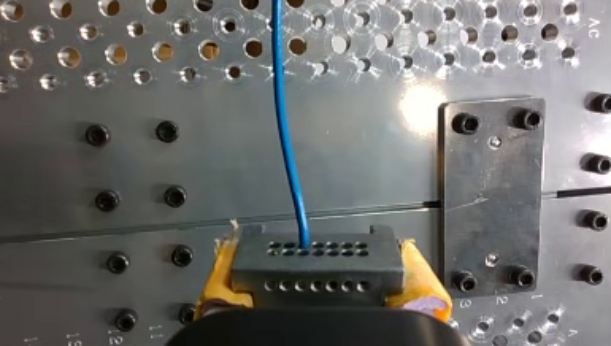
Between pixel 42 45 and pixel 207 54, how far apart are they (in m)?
0.070

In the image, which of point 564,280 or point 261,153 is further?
point 564,280

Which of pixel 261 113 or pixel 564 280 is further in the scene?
pixel 564 280

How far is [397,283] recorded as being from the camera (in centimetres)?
10.3

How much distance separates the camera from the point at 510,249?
0.797 ft

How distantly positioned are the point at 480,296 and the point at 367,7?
0.155 meters

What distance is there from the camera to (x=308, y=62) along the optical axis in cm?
22.2

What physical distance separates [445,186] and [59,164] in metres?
0.181

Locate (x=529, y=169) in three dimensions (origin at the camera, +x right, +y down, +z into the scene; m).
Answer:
(0.110, -0.002, 0.236)

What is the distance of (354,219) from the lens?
0.237 m

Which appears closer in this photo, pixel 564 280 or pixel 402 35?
pixel 402 35

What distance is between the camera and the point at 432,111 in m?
0.231

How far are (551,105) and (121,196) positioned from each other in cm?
21.2

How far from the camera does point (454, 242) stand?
9.45 inches

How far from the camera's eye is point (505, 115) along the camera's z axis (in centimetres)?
23.0

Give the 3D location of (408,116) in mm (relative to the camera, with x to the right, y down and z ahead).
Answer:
(50, -27, 231)

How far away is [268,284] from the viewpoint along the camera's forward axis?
104 mm
